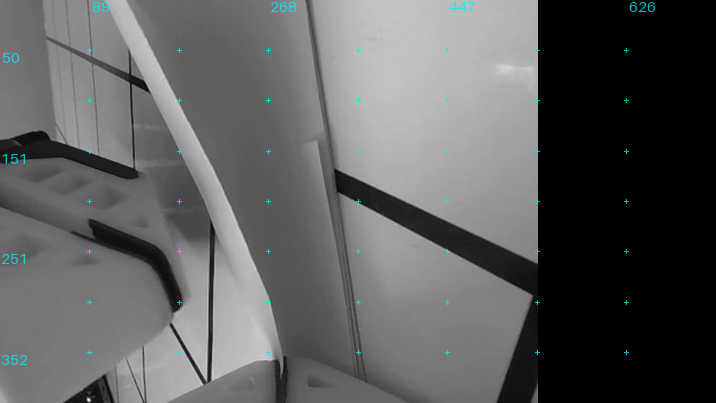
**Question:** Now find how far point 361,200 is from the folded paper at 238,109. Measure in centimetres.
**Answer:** 2.9 centimeters

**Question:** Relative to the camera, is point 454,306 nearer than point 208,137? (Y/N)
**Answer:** Y

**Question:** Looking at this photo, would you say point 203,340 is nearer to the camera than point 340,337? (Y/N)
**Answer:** N

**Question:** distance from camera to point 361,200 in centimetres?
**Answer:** 8.0 centimeters

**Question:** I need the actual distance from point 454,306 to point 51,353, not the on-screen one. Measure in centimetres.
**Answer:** 7.3 centimeters

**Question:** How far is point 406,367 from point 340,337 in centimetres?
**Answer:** 1.5 centimeters

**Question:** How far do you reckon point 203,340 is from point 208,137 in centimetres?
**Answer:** 10.1 centimeters

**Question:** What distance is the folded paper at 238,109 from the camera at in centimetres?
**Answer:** 8.8 centimeters

